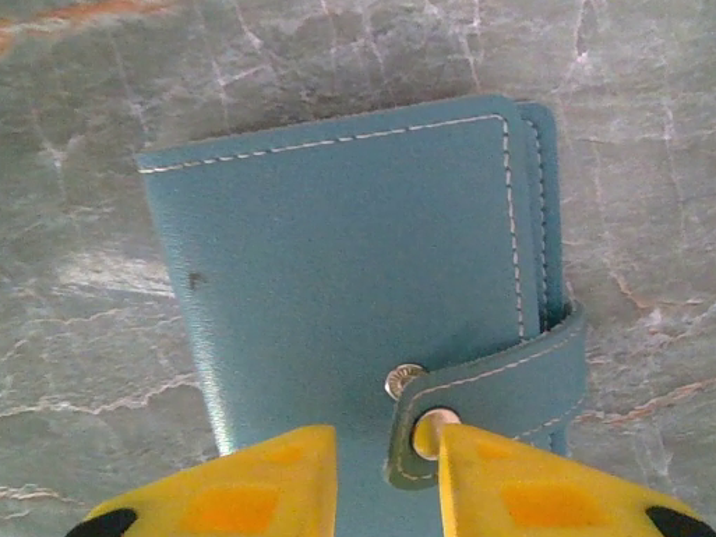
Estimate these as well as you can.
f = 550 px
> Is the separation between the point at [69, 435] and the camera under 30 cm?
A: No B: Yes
B
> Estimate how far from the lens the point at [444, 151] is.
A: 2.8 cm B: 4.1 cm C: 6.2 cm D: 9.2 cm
D
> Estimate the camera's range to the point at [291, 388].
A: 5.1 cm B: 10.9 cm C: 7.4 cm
B
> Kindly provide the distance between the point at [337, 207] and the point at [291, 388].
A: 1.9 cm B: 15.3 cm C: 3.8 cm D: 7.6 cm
C
